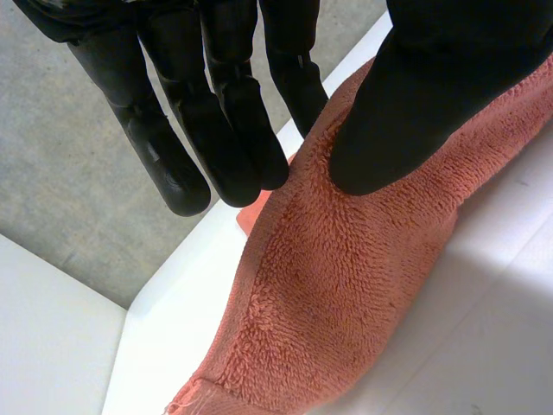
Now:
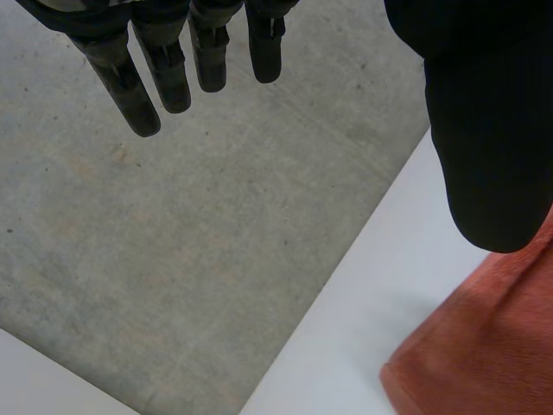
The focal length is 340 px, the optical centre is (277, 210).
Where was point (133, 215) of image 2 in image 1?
[50, 80]
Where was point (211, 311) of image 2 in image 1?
[130, 186]
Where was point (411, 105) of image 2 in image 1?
[347, 14]
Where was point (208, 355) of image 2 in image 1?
[126, 225]
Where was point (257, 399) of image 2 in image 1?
[168, 265]
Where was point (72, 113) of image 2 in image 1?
out of view
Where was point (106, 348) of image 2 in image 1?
[23, 208]
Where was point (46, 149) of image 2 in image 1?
out of view
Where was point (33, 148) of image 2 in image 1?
out of view
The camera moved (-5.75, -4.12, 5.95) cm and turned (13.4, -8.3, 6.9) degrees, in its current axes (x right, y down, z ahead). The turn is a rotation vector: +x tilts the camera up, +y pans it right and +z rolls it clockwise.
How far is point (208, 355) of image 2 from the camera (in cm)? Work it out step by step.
In image 1: (126, 225)
Lens distortion: small
Corrected for the turn = (126, 225) rotated by (-13.4, 8.3, -6.9) degrees = (184, 319)
Shift in y = 319 − 355 = -36 px
Pixels from centre = 319 − 210 = 109 px
Depth = (focal length × move down − pixels from centre × move ahead) ÷ shift = (340 × (-4.12) − 109 × 5.95) ÷ (-36) = (-1400.8 − 648.55) ÷ (-36) = -2049.35 ÷ (-36) = 56.9 cm
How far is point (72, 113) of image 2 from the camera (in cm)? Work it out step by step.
In image 1: out of view, so can't triangulate
Depth by eye ≈ 53.9 cm
